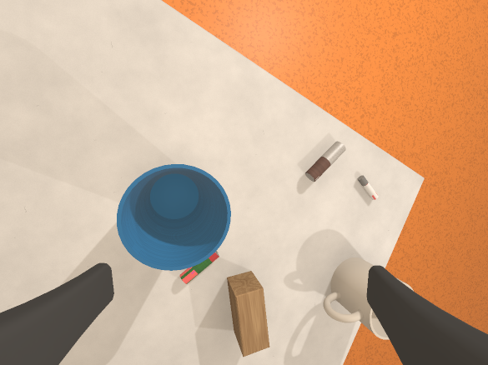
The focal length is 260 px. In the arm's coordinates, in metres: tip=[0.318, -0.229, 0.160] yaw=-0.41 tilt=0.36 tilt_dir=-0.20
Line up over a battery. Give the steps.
Battery: at (197, 269)
Where the gripper would land: (193, 195)
Offset right in the image ≈ 0.002 m
Offset up in the image ≈ -0.089 m
Image right, in the arm's axes = (cos(yaw), sin(yaw)) = (cos(-0.41), sin(-0.41)) = (0.917, -0.399)
Image up, in the arm's axes = (-sin(yaw), cos(yaw)) = (0.399, 0.917)
Move = offset right · image right + offset up · image up = 0.002 · (0.917, -0.399) + (-0.089) · (0.399, 0.917) = (-0.034, -0.082) m
Goal = tip + move = (0.318, -0.229) + (-0.034, -0.082) = (0.284, -0.311) m
Length of the move = √((-0.034)² + (-0.082)²) = 0.089 m
Lined up to begin with (within 0.02 m)? 0.089 ≥ 0.02, so no
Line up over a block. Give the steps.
Block: at (249, 312)
Where the gripper would land: (193, 195)
Offset right in the image ≈ 0.055 m
Offset up in the image ≈ -0.135 m
Image right, in the arm's axes = (cos(yaw), sin(yaw)) = (cos(-0.41), sin(-0.41)) = (0.917, -0.399)
Image up, in the arm's axes = (-sin(yaw), cos(yaw)) = (0.399, 0.917)
Move = offset right · image right + offset up · image up = 0.055 · (0.917, -0.399) + (-0.135) · (0.399, 0.917) = (-0.003, -0.146) m
Goal = tip + move = (0.318, -0.229) + (-0.003, -0.146) = (0.315, -0.375) m
Length of the move = √((-0.003)² + (-0.146)²) = 0.146 m
Lined up to begin with (within 0.02 m)? 0.146 ≥ 0.02, so no
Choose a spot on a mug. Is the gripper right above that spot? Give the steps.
Mug: at (354, 295)
Where the gripper would land: (193, 195)
Offset right in the image ≈ 0.203 m
Offset up in the image ≈ -0.141 m
Image right, in the arm's axes = (cos(yaw), sin(yaw)) = (cos(-0.41), sin(-0.41)) = (0.917, -0.399)
Image up, in the arm's axes = (-sin(yaw), cos(yaw)) = (0.399, 0.917)
Move = offset right · image right + offset up · image up = 0.203 · (0.917, -0.399) + (-0.141) · (0.399, 0.917) = (0.130, -0.210) m
Goal = tip + move = (0.318, -0.229) + (0.130, -0.210) = (0.448, -0.439) m
Length of the move = √(0.130² + (-0.210)²) = 0.247 m
Lined up (within 0.02 m)? 0.247 ≥ 0.02, so no
